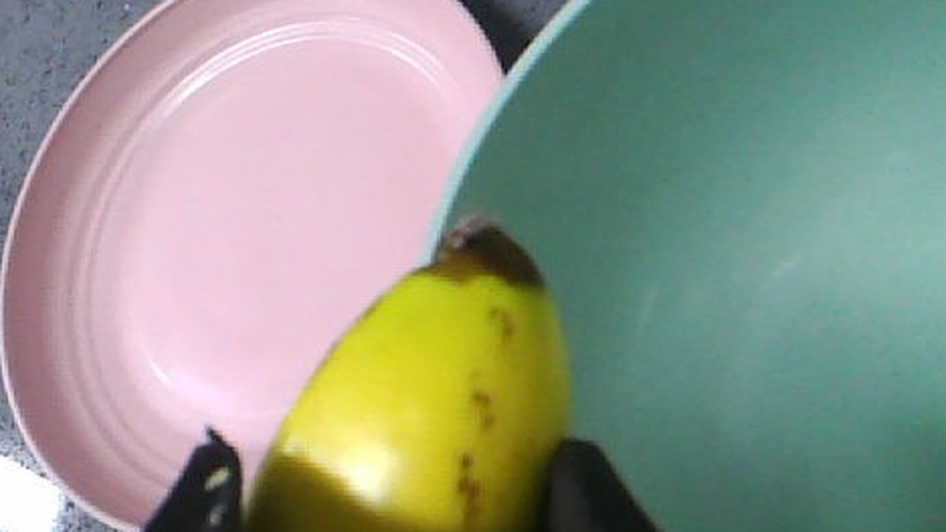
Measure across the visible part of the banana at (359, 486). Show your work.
Actual size ≈ 3.1 cm
Edges: (263, 463), (536, 529)
Apparent size = √((536 - 263)² + (529 - 463)²) = 281 px
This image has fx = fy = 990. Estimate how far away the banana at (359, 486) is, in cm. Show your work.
Distance from the camera = focal length × actual size / apparent size = 990 × 3.1 / 281 = 10.9 cm
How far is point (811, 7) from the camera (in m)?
0.206
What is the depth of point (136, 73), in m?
0.372
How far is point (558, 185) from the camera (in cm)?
21.0
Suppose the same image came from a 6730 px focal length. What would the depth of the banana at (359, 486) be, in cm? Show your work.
Distance from the camera = focal length × actual size / apparent size = 6730 × 3.1 / 281 = 74.2 cm
